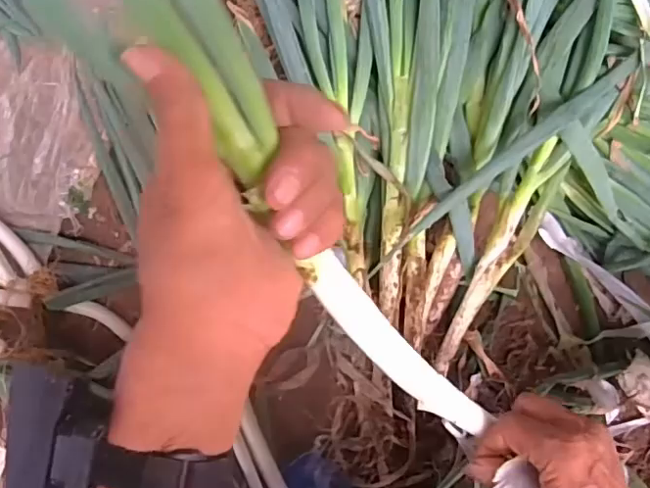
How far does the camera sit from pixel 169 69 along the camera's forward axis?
0.218m

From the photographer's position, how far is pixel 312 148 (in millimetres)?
248

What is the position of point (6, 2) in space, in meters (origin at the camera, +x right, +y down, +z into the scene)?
(-0.654, -0.549, 1.095)

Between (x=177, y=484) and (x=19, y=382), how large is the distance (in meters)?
0.079

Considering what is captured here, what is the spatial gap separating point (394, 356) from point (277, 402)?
513 millimetres

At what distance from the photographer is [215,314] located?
22.9 cm

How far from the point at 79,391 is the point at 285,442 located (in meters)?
0.576

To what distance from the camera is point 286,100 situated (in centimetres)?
24.4

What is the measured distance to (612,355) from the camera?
79.1 centimetres

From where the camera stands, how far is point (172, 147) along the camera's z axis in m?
0.218

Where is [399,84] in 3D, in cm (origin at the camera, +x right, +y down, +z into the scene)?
(9.8, -20.8, 76.5)

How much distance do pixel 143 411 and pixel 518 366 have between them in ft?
2.258

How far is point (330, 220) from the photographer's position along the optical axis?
0.261 metres

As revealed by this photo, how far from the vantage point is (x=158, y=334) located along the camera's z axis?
222 millimetres

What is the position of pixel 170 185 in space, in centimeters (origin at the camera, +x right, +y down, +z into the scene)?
(-5.6, -2.3, 21.8)

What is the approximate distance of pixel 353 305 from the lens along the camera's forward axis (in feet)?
0.957
